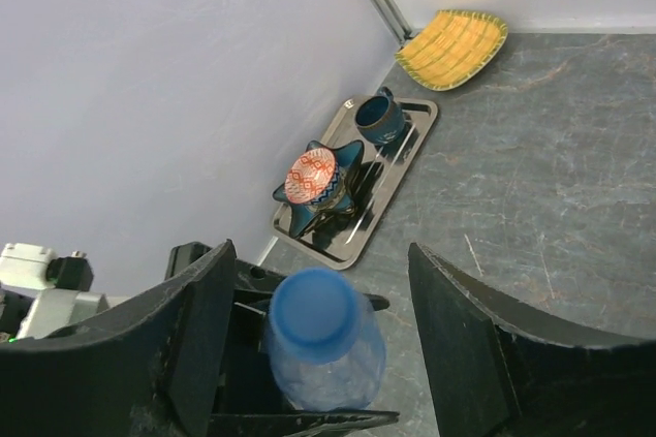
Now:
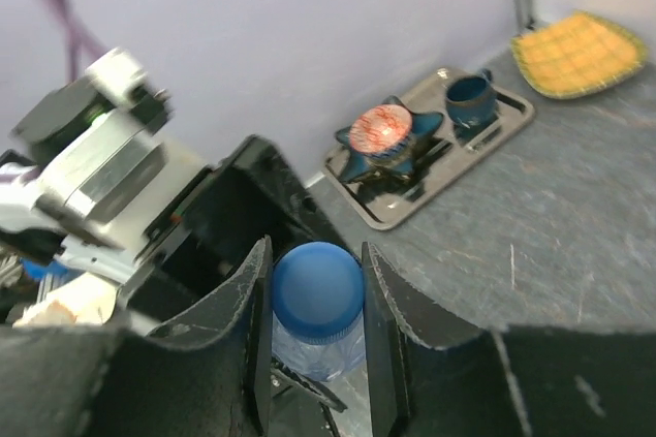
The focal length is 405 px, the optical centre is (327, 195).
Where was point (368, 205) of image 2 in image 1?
[326, 249]
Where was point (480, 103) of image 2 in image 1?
[390, 118]
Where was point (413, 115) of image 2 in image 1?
[335, 151]
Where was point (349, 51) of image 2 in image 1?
[256, 116]
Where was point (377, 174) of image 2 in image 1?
[323, 217]
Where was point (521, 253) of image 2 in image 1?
[476, 240]
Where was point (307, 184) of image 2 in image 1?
[265, 252]
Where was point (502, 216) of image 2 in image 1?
[447, 212]
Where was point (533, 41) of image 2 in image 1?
[414, 49]
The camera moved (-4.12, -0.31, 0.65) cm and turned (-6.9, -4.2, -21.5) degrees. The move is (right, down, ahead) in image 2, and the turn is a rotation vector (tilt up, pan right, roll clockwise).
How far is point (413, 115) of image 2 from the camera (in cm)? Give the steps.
In image 1: (335, 151)
Lens distortion: small
Without the rotation = (335, 151) rotated by (6.9, 4.2, 21.5) degrees = (390, 113)
Parallax in x = 390 - 413 = -23 px
Pixels from centre = 390 - 327 = 63 px
Depth = (focal length * move right - pixels from centre * move ahead) / parallax = (405 * (-4.12) - 63 * 0.65) / (-23) = (-1668.6 - 40.95) / (-23) = -1709.55 / (-23) = 74.3 cm
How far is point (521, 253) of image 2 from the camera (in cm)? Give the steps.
In image 1: (476, 240)
Lens distortion: small
Without the rotation = (476, 240) rotated by (6.9, 4.2, 21.5) degrees = (489, 250)
Parallax in x = 489 - 521 = -32 px
Pixels from centre = 489 - 327 = 162 px
Depth = (focal length * move right - pixels from centre * move ahead) / parallax = (405 * (-4.12) - 162 * 0.65) / (-32) = (-1668.6 - 105.3) / (-32) = -1773.9 / (-32) = 55.4 cm
